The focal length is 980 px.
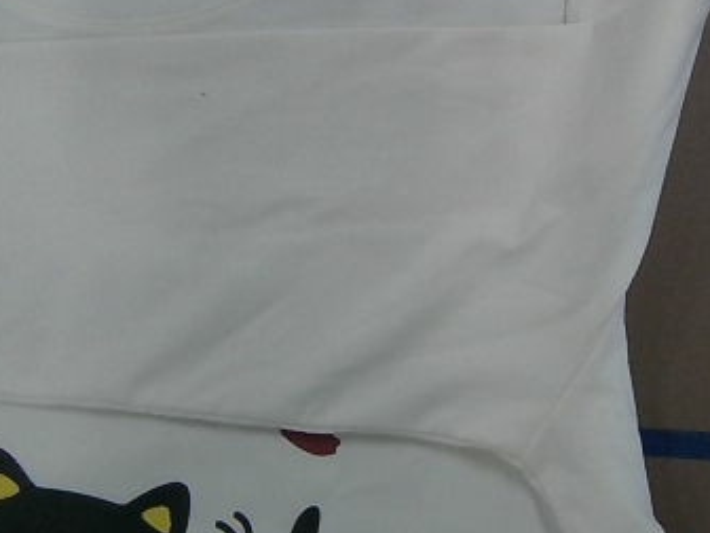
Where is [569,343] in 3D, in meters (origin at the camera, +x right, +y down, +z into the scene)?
(0.078, 0.028, 0.352)

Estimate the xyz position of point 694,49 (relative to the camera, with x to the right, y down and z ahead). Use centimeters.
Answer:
(12.7, -8.2, 35.4)

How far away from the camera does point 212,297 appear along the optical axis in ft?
1.237

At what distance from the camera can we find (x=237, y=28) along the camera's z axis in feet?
1.269

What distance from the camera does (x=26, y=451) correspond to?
38.4cm

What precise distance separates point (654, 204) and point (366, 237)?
10.8cm

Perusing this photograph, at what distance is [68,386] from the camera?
383 millimetres

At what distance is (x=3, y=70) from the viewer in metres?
0.402

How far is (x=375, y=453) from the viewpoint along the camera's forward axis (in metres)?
0.361

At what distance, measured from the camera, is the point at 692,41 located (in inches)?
13.93

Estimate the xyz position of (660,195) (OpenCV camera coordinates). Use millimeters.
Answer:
(113, -26, 353)

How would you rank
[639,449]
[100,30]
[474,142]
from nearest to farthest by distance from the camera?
[639,449], [474,142], [100,30]

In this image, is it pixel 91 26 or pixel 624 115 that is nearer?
pixel 624 115

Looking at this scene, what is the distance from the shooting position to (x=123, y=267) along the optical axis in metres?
0.385

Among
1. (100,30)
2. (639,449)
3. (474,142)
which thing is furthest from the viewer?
(100,30)

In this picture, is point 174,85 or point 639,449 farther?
point 174,85

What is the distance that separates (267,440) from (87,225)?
10.9cm

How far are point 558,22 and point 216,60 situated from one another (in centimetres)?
13.4

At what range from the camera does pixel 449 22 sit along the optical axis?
14.67 inches

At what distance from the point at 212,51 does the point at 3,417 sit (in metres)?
0.159

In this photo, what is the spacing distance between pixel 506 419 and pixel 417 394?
3.3 centimetres

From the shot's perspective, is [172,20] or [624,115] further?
[172,20]

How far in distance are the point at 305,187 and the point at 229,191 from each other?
0.097 ft
